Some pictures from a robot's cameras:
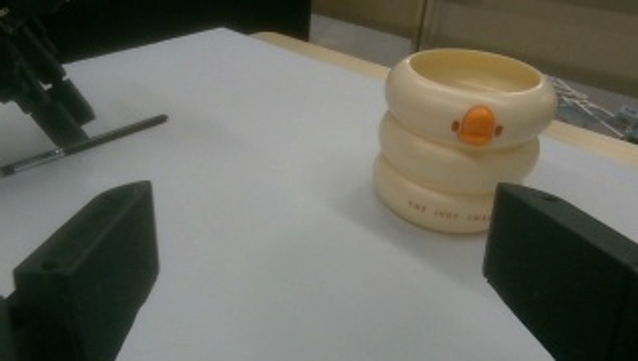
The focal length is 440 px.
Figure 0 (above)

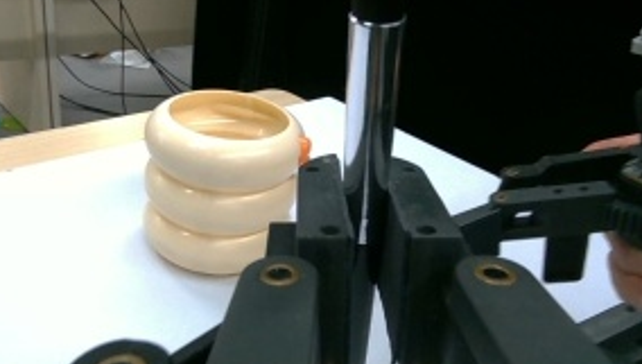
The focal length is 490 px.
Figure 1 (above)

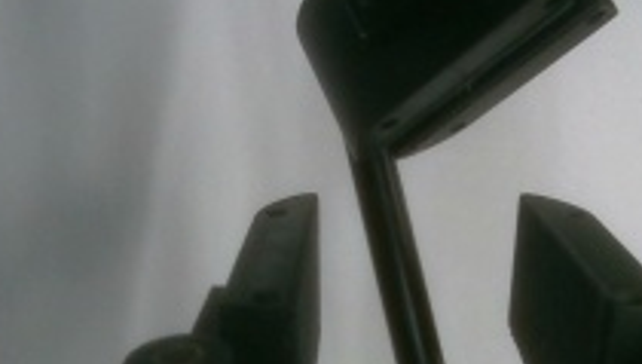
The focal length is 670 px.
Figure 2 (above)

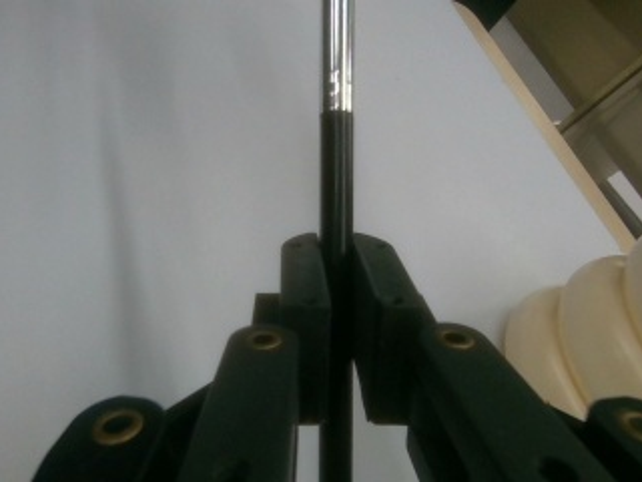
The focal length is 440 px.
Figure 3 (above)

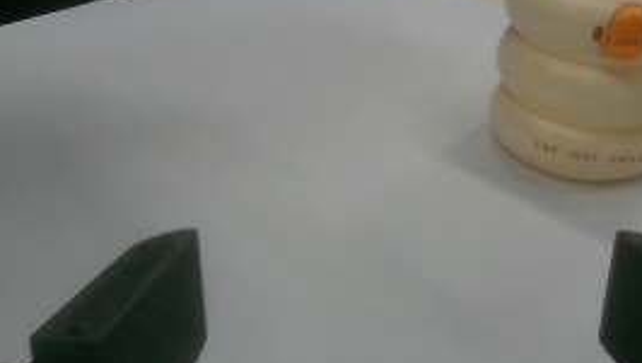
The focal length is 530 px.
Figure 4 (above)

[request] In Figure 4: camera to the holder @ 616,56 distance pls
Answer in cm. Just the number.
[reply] 22.2
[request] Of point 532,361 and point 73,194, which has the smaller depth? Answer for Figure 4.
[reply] point 532,361
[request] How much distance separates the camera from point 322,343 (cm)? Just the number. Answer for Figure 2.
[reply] 15.8
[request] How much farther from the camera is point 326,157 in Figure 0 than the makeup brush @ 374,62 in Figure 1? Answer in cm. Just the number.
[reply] 29.7
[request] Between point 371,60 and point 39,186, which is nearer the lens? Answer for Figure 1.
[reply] point 371,60
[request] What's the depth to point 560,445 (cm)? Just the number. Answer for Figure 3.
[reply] 5.0
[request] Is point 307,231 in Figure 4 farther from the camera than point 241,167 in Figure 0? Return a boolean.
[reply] false
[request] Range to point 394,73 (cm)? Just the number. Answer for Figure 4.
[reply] 39.0
